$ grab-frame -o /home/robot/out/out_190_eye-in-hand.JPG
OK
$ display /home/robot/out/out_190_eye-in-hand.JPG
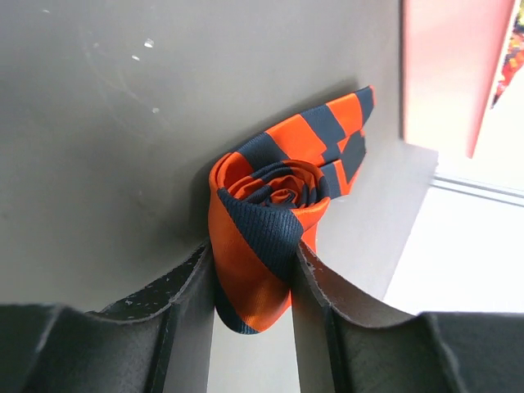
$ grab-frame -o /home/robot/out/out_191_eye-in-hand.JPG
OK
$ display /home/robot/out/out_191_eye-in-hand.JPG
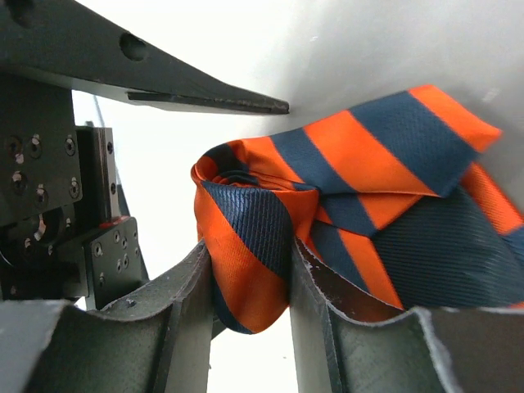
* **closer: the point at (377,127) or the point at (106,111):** point at (377,127)
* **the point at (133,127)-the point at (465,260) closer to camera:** point at (465,260)
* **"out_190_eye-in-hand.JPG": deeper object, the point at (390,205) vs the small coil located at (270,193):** point at (390,205)
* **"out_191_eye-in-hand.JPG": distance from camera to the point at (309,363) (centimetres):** 8.7
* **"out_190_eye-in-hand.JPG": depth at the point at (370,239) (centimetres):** 41.4
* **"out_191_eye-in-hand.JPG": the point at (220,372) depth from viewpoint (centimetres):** 25.0
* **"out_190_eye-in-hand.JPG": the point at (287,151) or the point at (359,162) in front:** point at (287,151)
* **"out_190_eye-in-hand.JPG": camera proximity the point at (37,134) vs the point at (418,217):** point at (37,134)
